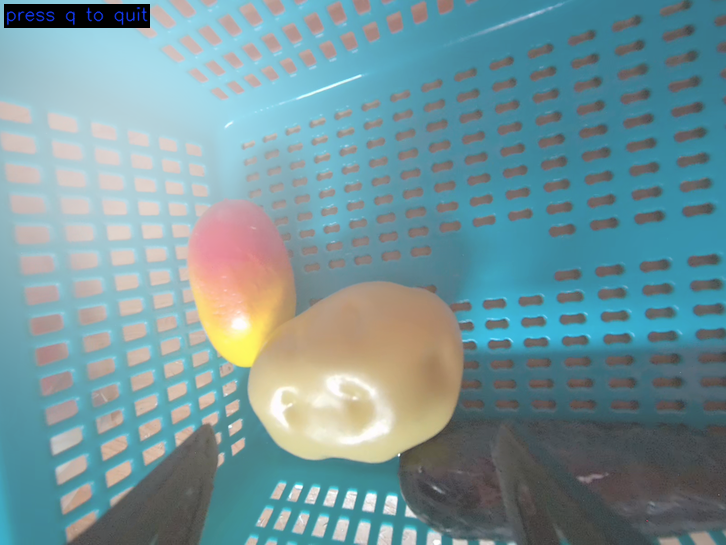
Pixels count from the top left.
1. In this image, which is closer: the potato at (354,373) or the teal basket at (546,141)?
potato
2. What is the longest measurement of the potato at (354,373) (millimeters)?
87
